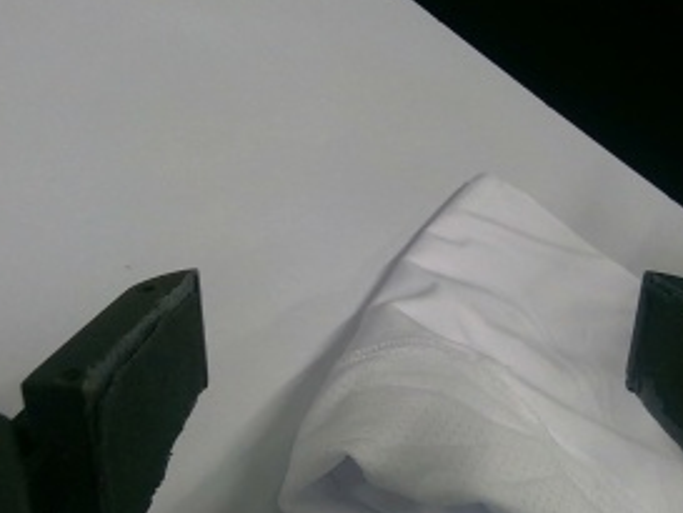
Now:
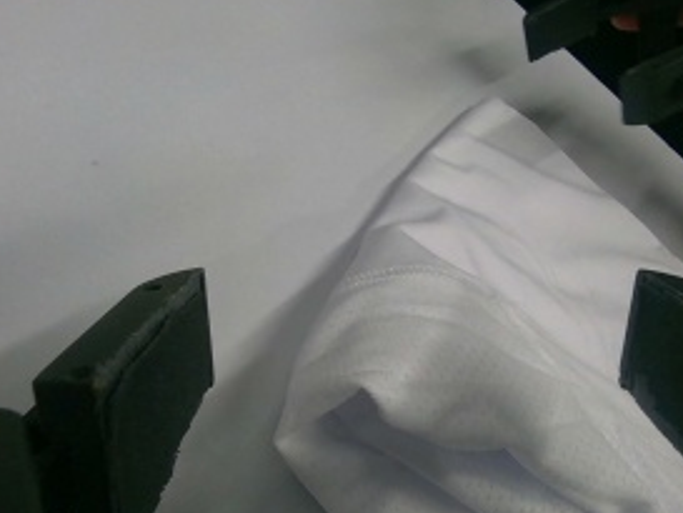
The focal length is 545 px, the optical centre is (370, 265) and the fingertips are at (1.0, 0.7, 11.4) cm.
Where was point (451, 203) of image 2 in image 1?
[445, 278]
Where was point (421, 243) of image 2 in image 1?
[413, 318]
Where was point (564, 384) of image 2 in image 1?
[540, 441]
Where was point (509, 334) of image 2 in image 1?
[488, 397]
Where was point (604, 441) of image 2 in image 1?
[578, 492]
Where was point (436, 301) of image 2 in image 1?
[420, 371]
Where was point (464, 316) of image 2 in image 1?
[445, 384]
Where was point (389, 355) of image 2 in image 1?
[374, 423]
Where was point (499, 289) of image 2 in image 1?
[489, 354]
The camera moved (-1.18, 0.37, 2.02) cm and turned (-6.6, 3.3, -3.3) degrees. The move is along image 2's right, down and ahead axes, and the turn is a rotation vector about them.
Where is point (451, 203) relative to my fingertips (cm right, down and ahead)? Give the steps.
Same point in image 1: (445, 278)
Lens distortion: small
Corrected for the turn = (445, 278) rotated by (6.6, -3.3, 3.3) degrees = (414, 219)
Disparity in x = 414 − 451 = -37 px
Pixels from centre = 414 − 370 = 44 px
Depth = (focal length × move right − pixels from centre × move ahead) / disparity = (545 × (-1.18) − 44 × 2.02) / (-37) = (-643.1 − 88.88) / (-37) = -731.98 / (-37) = 19.8 cm
Right of the camera = (x − centre x) × depth / focal length = (451 − 370) × 19.8 / 545 = 2.9 cm
Down from the camera = (y − centre y) × depth / focal length = (203 − 265) × 19.8 / 545 = -2.3 cm
Offset = (right, down, depth) − fingertips = (2.9, -2.3, 19.8) − (1.0, 0.7, 11.4) = (1.9, -3.0, 8.4) cm
Between the fingers? no
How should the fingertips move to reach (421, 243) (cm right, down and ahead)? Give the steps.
Same point in image 1: (413, 318)
Lens distortion: small
Corrected for the turn = (413, 318) rotated by (6.6, -3.3, 3.3) degrees = (380, 256)
Disparity in x = 380 − 421 = -41 px
Pixels from centre = 380 − 370 = 10 px
Depth = (focal length × move right − pixels from centre × move ahead) / disparity = (545 × (-1.18) − 10 × 2.02) / (-41) = (-643.1 − 20.2) / (-41) = -663.3 / (-41) = 16.2 cm
Right of the camera = (x − centre x) × depth / focal length = (421 − 370) × 16.2 / 545 = 1.5 cm
Down from the camera = (y − centre y) × depth / focal length = (243 − 265) × 16.2 / 545 = -0.7 cm
Offset = (right, down, depth) − fingertips = (1.5, -0.7, 16.2) − (1.0, 0.7, 11.4) = (0.5, -1.4, 4.8) cm
Between the fingers? no
